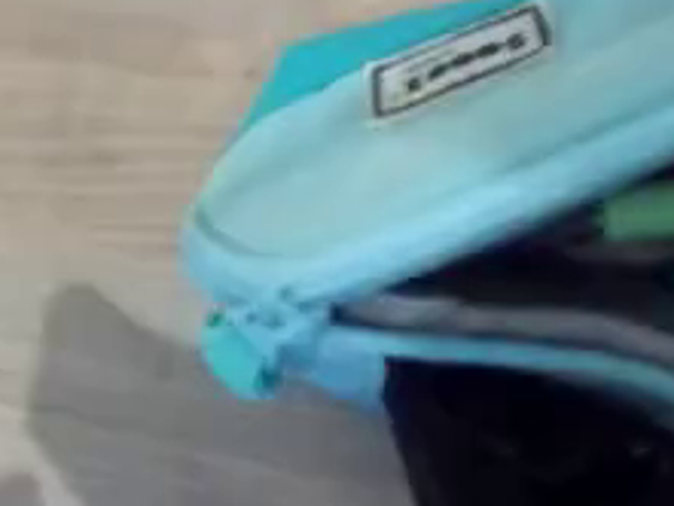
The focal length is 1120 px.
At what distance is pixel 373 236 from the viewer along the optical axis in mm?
193

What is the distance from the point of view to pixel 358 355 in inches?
7.68

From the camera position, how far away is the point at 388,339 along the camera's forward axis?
191 millimetres

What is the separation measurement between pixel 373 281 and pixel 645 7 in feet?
0.202

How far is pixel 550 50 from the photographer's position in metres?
0.210

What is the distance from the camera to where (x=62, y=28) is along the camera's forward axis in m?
0.273

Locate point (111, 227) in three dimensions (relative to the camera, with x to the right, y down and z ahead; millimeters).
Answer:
(-56, -7, 275)

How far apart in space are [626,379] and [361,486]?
0.306ft

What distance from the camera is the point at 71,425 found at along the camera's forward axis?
0.281 metres

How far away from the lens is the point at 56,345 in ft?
0.918

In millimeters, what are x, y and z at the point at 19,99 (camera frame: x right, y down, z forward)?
(-80, -40, 277)

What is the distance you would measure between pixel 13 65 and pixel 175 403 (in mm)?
95

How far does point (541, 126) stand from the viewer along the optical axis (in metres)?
0.175

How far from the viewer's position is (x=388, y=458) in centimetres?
26.6

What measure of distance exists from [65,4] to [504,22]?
11.5 centimetres

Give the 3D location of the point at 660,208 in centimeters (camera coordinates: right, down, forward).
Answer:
(5.7, -0.8, 21.8)
